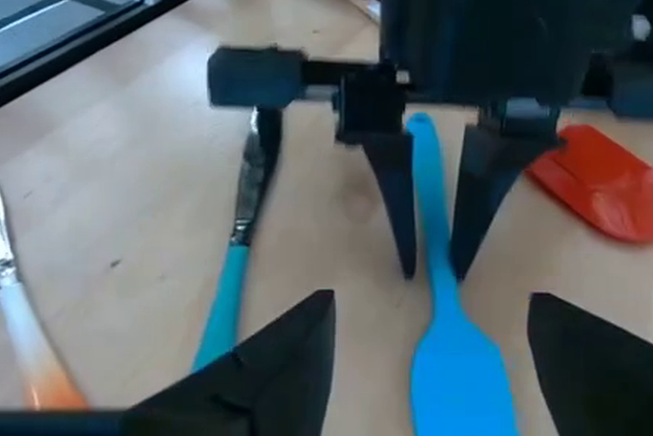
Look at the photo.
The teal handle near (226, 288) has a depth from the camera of 21.0 cm.
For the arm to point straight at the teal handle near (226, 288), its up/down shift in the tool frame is 4.1 cm down.
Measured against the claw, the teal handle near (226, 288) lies left.
